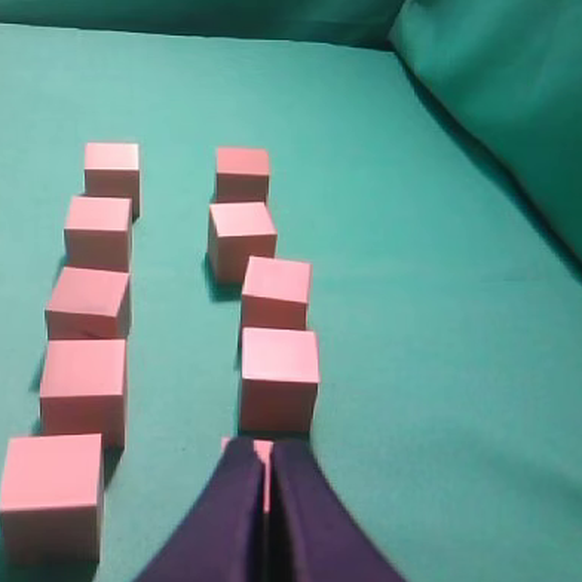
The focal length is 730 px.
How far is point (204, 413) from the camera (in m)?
0.288
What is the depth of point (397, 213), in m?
0.436
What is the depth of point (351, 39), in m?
0.675
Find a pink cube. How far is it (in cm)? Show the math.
Pixel: (49, 508)
Endpoints: (48, 436), (51, 556)
Span in the image = sqrt((51 - 48)^2 + (556 - 436)^2) = 120 px
True span: about 3.7 cm
Distance = focal length * true span / span in the image = 730 * 3.7 / 120 = 22.5 cm
